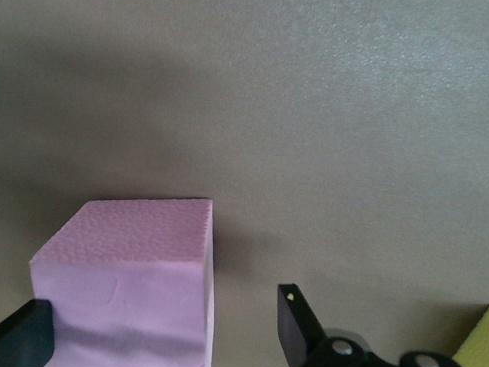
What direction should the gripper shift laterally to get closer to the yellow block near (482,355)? Right
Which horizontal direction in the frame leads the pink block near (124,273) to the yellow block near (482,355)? Right
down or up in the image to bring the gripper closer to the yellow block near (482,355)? Down
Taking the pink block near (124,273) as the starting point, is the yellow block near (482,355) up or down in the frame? Down
